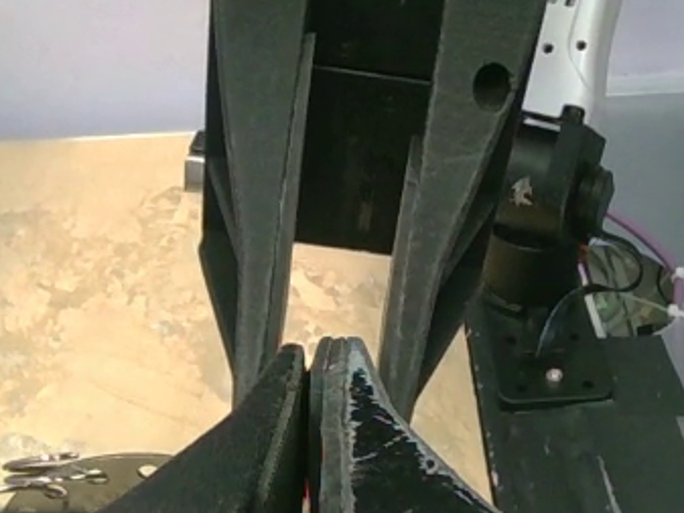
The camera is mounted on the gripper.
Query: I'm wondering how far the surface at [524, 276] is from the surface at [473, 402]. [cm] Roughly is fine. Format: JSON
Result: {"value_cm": 8}
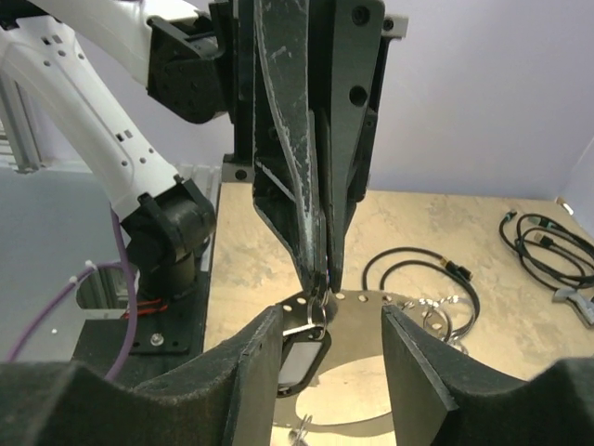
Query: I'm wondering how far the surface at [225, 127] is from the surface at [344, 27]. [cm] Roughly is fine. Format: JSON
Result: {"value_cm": 58}
